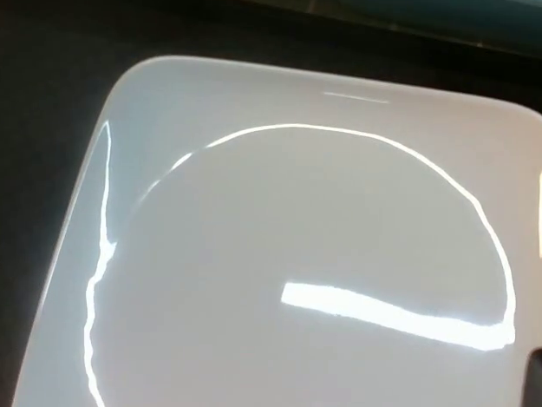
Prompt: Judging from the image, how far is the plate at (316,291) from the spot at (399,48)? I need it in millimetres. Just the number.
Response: 139

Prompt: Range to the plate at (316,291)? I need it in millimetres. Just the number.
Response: 373

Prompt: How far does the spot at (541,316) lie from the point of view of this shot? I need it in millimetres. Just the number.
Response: 361

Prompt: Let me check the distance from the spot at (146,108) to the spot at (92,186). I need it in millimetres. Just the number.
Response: 48

